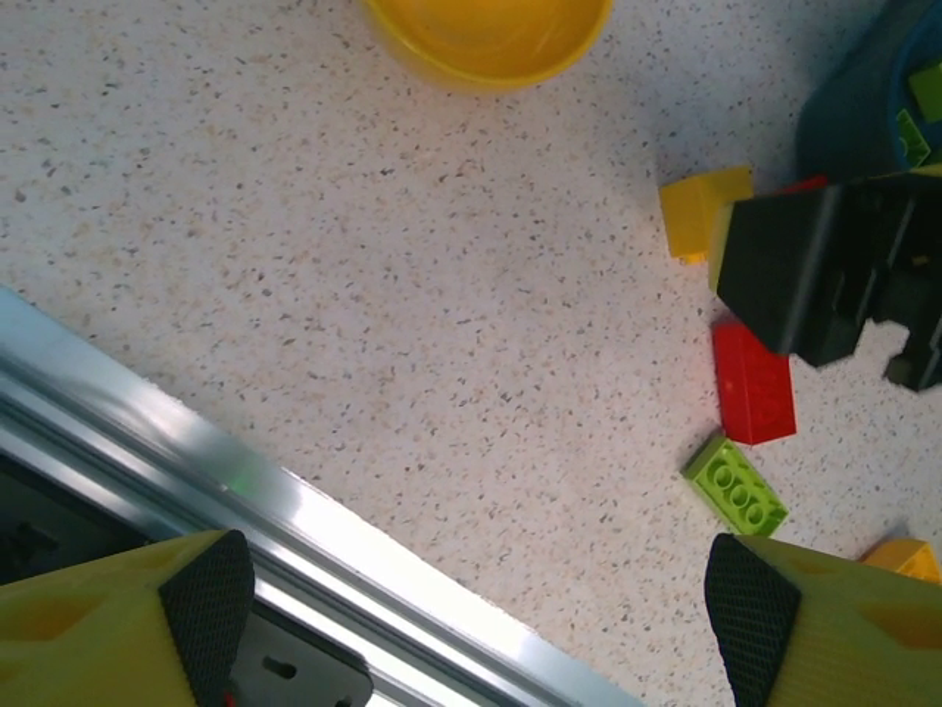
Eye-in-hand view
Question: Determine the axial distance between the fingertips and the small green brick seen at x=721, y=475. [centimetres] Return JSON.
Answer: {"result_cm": 18.6}

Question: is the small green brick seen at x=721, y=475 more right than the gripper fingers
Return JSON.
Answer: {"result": true}

